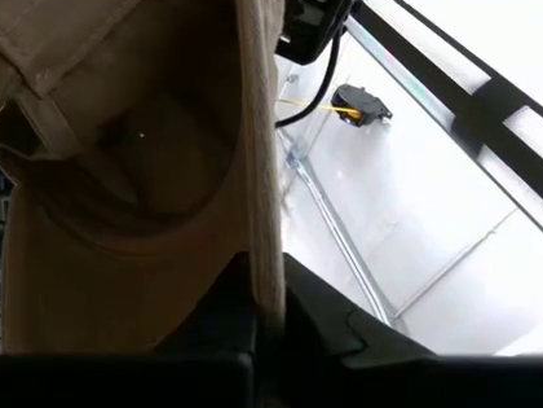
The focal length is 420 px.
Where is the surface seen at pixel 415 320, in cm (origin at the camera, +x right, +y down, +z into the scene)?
(81.9, 67.0, 252.3)

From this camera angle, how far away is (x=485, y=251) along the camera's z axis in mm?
2122

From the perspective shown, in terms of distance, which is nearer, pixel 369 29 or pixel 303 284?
pixel 303 284

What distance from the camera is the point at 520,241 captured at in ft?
6.475

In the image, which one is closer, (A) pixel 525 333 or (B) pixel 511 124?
(B) pixel 511 124

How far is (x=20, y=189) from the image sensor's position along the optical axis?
158mm

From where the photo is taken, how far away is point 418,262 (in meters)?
2.496

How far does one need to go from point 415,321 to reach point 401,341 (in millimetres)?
2668

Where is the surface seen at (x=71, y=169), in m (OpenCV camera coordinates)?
(-0.085, -0.015, 0.168)

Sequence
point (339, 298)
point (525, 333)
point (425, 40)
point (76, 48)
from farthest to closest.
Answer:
1. point (525, 333)
2. point (425, 40)
3. point (76, 48)
4. point (339, 298)

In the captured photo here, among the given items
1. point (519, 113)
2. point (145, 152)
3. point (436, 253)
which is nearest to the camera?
point (145, 152)

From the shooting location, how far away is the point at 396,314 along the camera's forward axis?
8.675 ft

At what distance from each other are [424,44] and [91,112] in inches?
56.27

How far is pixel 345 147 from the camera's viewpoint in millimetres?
3018

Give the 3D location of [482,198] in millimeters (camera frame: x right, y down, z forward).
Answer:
(1000, -26, 2119)

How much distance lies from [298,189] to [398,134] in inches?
43.65

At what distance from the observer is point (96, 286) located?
154 millimetres

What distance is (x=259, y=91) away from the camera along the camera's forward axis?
87mm

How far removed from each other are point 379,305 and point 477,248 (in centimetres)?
75.8

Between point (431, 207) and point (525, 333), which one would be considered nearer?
point (525, 333)

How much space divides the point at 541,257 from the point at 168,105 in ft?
6.923

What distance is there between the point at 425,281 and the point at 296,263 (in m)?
2.524

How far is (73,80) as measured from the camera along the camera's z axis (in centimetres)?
14.7
